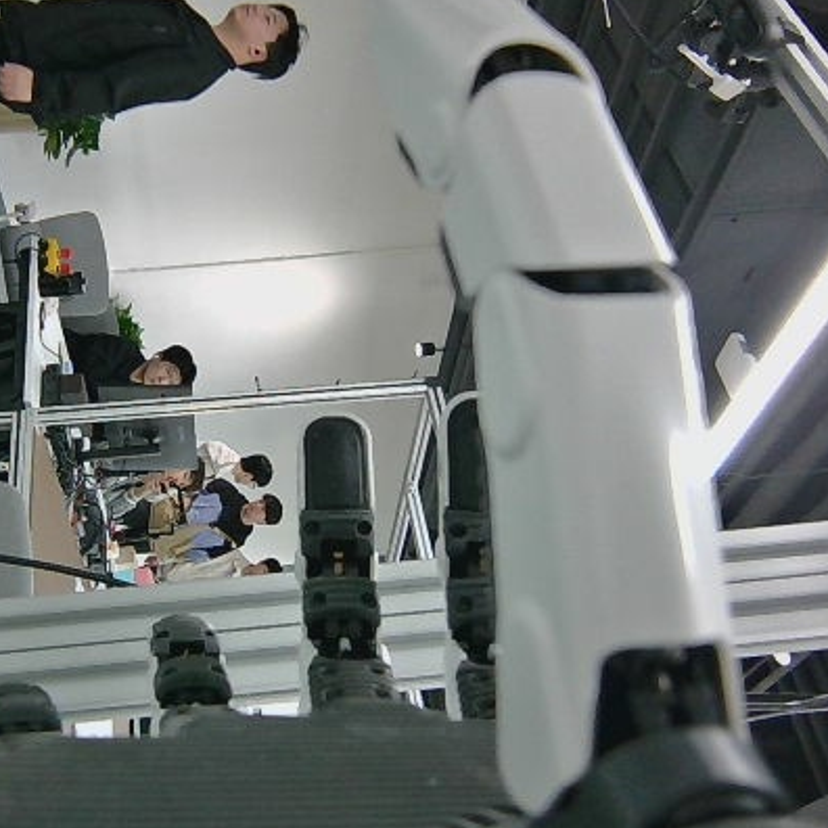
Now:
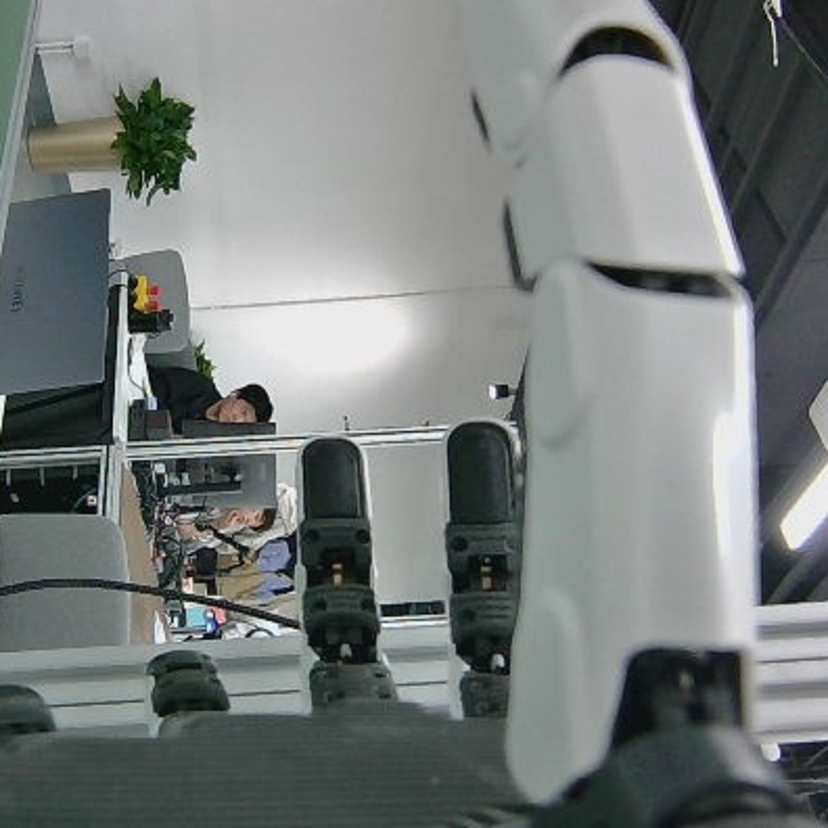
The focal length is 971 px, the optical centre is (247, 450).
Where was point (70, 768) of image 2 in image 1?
on the gripper
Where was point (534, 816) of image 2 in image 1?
on the gripper
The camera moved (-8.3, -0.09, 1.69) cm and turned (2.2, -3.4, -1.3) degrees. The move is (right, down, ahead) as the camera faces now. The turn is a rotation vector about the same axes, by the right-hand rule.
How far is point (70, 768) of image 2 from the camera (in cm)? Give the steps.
Match in image 1: it moves with the camera, so can't triangulate
Depth by eye ≈ 9.3 cm
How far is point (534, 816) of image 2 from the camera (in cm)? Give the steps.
Match in image 1: it moves with the camera, so can't triangulate
Depth by eye ≈ 7.8 cm
